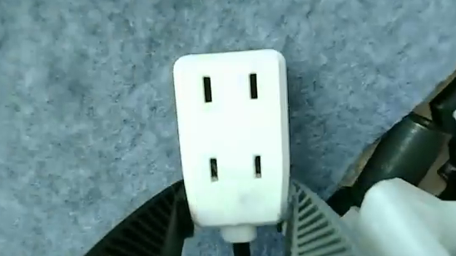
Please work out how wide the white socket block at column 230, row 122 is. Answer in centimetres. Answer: about 3.4 cm
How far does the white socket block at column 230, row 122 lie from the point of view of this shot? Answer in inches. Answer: about 4.5 in
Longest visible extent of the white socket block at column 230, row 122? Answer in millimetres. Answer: about 62 mm
